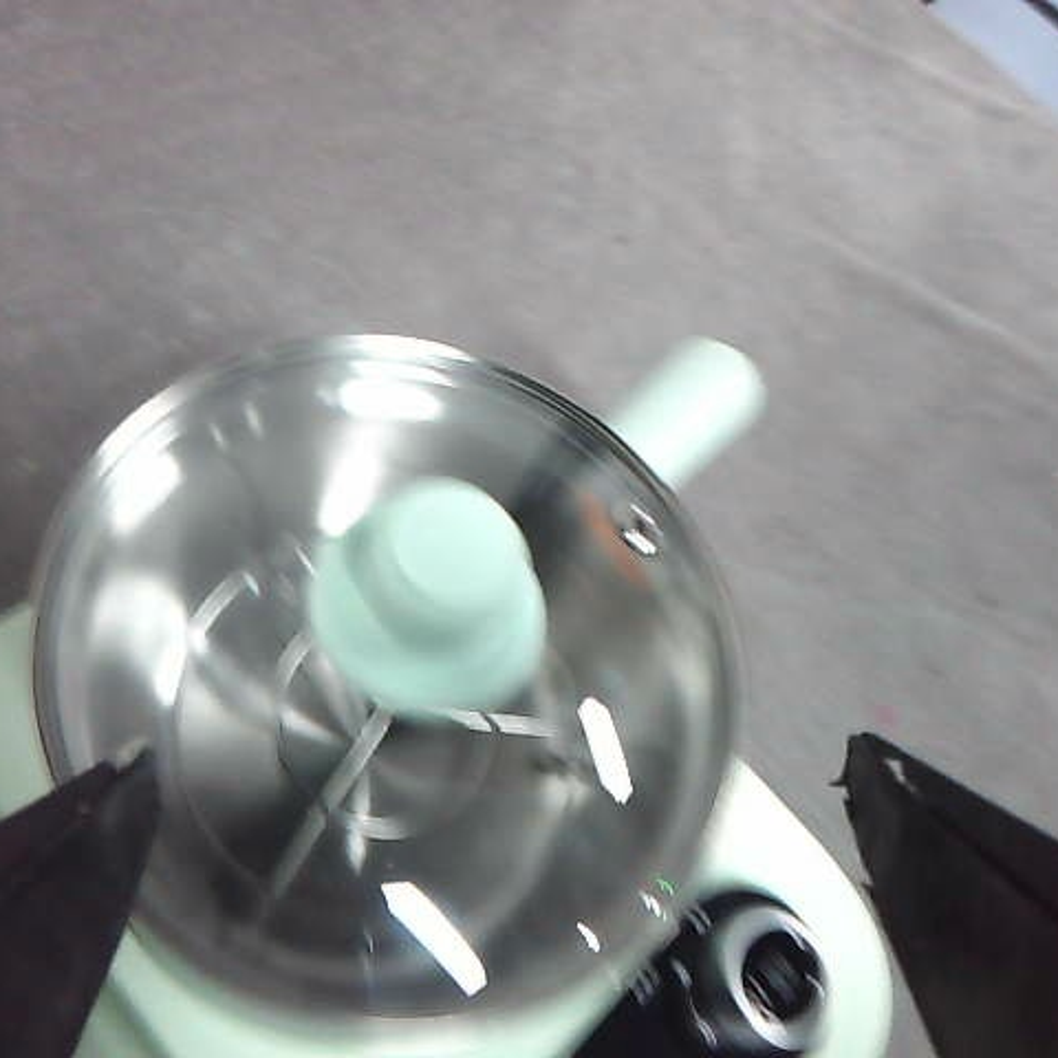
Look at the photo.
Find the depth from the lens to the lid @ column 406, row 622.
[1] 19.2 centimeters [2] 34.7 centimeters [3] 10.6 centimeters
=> 1
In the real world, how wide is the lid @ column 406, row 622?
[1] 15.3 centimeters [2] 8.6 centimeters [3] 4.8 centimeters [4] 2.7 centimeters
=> 1
